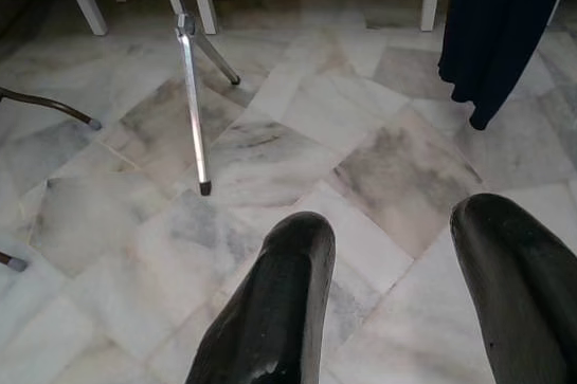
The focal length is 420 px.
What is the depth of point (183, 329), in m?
0.818
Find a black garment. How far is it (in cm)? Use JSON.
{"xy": [494, 28], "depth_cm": 84.2}
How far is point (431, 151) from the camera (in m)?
1.056
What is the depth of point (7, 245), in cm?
94.3
